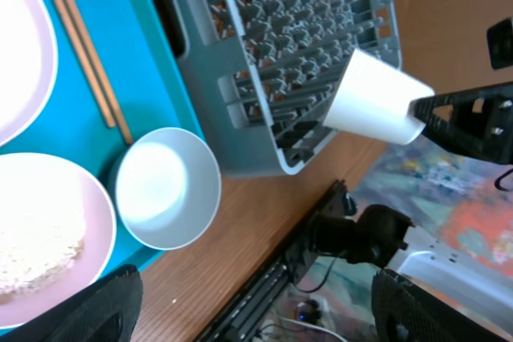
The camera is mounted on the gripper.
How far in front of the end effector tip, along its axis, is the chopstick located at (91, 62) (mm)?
approximately 230 mm
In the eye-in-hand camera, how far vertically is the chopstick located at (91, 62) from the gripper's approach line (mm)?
38 mm up
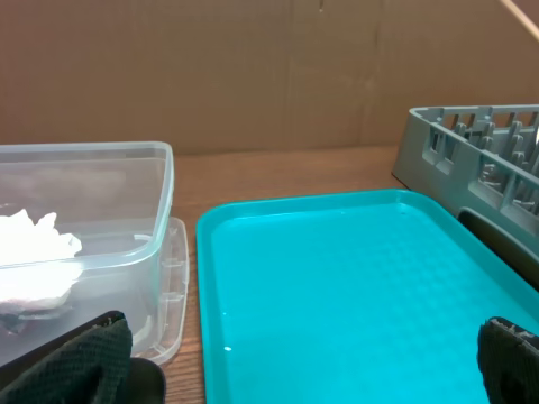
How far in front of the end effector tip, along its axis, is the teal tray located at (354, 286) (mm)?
approximately 209 mm
